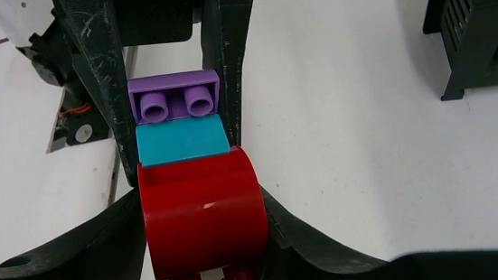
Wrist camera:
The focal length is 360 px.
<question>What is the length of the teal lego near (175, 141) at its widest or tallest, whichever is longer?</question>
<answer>3cm</answer>
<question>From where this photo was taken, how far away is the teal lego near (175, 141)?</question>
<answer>12cm</answer>
